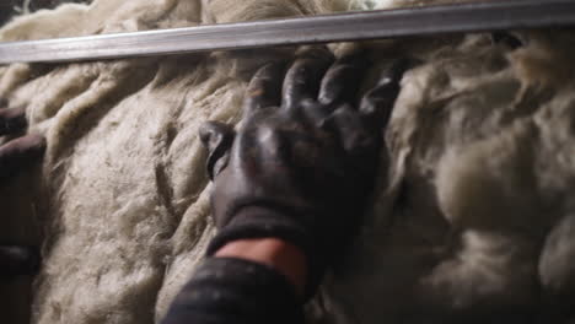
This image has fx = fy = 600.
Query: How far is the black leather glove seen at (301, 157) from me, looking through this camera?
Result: 447 millimetres
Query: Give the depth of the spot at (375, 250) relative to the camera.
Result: 434 millimetres
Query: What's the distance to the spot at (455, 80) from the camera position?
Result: 446 millimetres
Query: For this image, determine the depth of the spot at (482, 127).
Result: 419 millimetres
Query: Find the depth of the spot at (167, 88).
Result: 605 millimetres
